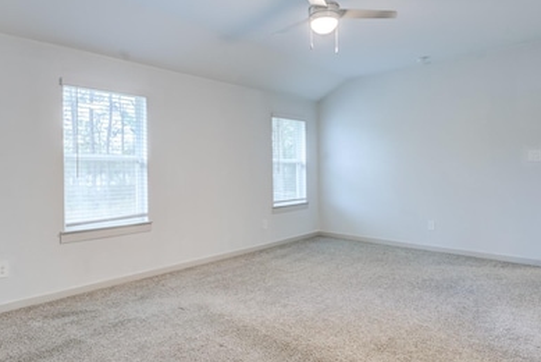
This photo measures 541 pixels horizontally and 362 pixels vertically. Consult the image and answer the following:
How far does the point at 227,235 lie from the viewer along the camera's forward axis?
5.31m

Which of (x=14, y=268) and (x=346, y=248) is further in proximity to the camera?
(x=346, y=248)

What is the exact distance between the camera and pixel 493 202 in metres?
5.13

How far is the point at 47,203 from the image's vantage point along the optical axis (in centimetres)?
354

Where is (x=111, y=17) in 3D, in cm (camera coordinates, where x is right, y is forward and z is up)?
(-142, 341, 146)

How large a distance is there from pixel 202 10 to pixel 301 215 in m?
3.80

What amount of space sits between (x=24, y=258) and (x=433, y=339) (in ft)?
11.1

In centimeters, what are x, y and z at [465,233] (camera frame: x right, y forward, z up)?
(258, 538, -69)

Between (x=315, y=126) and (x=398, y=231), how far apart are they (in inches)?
86.3

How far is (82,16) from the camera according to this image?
10.8 ft

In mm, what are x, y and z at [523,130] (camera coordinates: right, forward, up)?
(3043, 4878, 620)

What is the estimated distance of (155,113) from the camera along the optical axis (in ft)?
14.4

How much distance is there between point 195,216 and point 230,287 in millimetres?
1202

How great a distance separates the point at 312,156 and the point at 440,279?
301 centimetres

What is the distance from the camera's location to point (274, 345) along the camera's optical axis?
2.71 m

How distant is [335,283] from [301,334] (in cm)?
136

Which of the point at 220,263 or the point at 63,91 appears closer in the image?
the point at 63,91

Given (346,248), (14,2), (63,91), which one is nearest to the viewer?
(14,2)

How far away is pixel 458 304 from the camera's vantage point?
3574mm

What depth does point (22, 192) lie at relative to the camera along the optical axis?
3.38 meters

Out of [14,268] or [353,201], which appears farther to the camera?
[353,201]

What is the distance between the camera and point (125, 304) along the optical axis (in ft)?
11.4

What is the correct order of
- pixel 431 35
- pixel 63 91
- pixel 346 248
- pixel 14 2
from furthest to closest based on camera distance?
pixel 346 248
pixel 431 35
pixel 63 91
pixel 14 2
